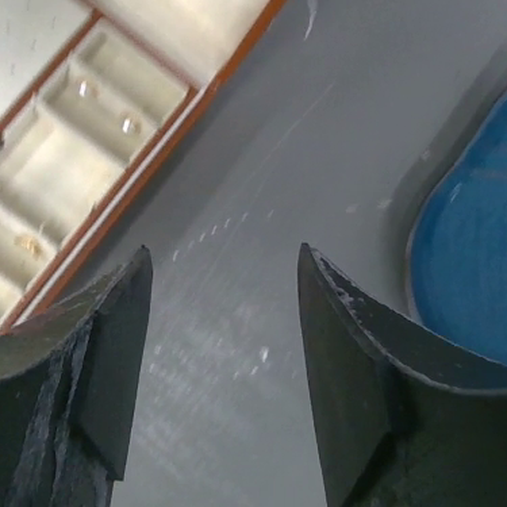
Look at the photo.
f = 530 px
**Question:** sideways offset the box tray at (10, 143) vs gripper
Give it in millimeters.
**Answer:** 104 mm left, approximately.

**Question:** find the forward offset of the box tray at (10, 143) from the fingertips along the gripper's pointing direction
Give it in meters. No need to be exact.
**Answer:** Around 0.10 m forward.

